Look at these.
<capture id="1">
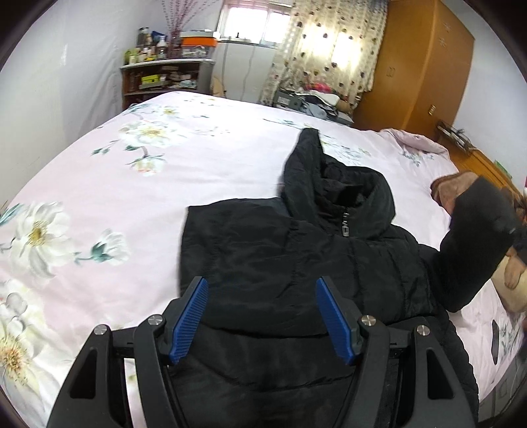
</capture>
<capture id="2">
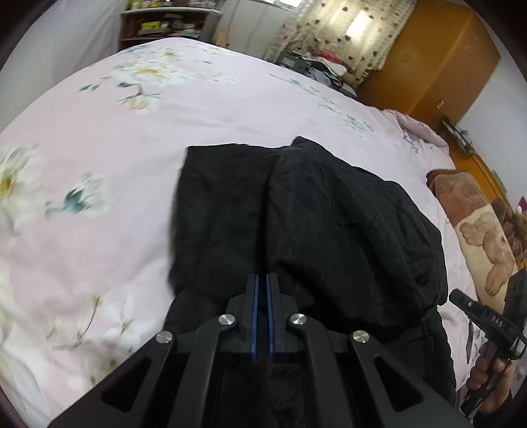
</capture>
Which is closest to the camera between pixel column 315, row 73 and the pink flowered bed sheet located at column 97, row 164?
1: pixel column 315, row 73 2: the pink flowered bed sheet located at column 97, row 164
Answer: 2
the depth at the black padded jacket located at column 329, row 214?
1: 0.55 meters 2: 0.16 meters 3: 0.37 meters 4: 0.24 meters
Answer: 2
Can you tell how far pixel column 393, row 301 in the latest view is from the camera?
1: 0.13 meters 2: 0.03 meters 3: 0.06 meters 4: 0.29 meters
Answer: 1
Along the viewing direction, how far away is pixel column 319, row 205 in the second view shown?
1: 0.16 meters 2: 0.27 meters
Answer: 1
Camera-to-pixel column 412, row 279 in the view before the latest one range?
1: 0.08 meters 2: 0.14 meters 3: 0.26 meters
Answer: 3
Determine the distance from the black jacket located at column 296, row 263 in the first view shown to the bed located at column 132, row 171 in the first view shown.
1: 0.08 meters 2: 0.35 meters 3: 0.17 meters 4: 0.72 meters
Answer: 2
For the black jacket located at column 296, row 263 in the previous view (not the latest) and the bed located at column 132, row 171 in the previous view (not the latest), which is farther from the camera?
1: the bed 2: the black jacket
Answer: 1
